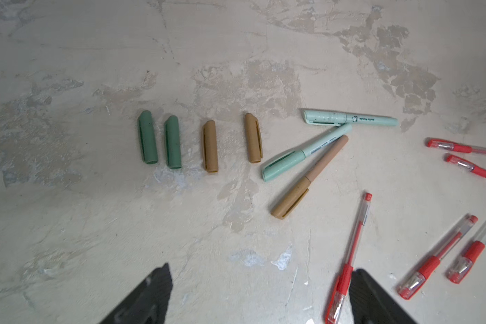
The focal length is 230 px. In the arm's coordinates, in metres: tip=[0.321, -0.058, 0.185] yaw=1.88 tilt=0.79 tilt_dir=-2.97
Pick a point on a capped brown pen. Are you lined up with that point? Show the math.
Capped brown pen: pixel (308, 176)
Going straight down, the gripper lands at: (235, 251)
Error right in the image ≈ 0.085 m
Error up in the image ≈ 0.079 m
Image right, in the arm's axes = (cos(yaw), sin(yaw)) = (cos(1.88), sin(1.88)) = (-0.304, 0.953)
Image up, in the arm's axes = (-sin(yaw), cos(yaw)) = (-0.953, -0.304)
Move = error right × image right + error up × image up = 0.085 × (-0.304, 0.953) + 0.079 × (-0.953, -0.304) = (-0.101, 0.057) m
New position = tip + move = (0.321, -0.058) + (-0.101, 0.057) = (0.220, -0.001) m
Length of the move = √((-0.101)² + 0.057²) = 0.116 m
Lined up (within 0.02 m)? 0.116 ≥ 0.02, so no
